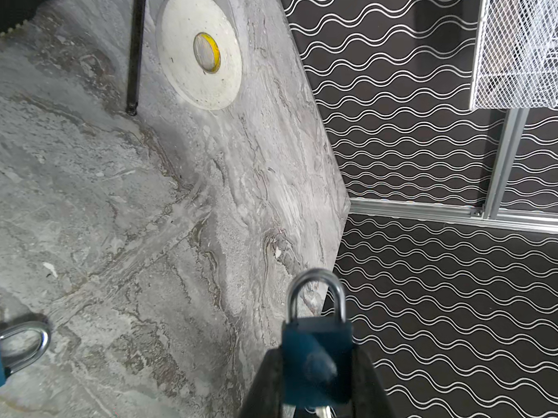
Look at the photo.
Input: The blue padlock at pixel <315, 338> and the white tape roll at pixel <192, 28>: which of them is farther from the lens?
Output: The white tape roll
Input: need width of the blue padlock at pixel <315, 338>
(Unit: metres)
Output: Approximately 0.023 meters
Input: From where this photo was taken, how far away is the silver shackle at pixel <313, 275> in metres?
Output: Approximately 0.094 meters
